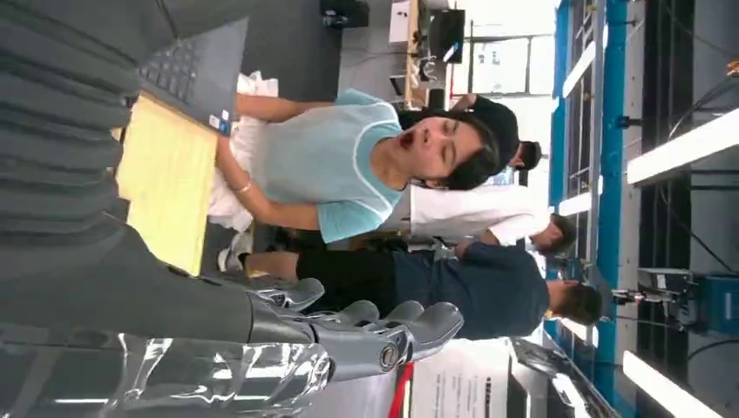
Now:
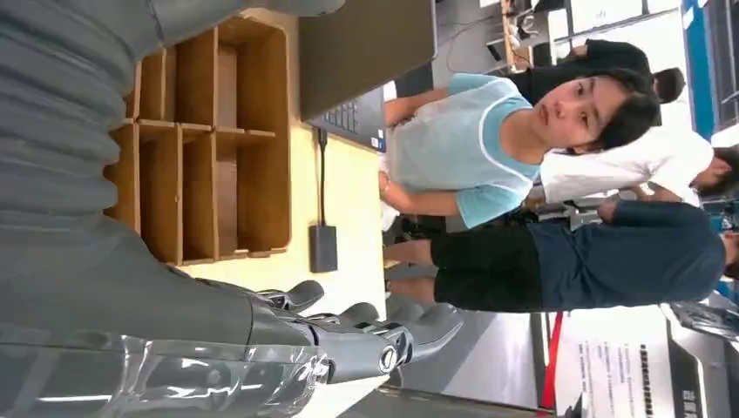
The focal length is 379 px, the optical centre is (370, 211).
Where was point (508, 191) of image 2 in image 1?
[371, 211]
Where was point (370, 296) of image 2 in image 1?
hidden
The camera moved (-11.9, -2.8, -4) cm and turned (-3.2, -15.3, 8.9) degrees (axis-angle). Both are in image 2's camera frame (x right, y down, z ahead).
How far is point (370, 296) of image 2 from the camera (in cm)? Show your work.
Match in image 1: hidden, so can't triangulate
Depth ≈ 68.7 cm
